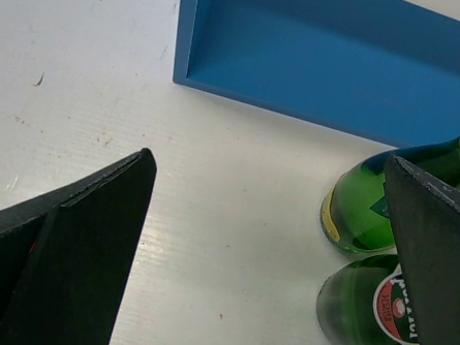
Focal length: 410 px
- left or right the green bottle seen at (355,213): Right
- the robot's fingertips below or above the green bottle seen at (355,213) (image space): Above
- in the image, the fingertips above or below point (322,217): Above
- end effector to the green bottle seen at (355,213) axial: 4.9cm
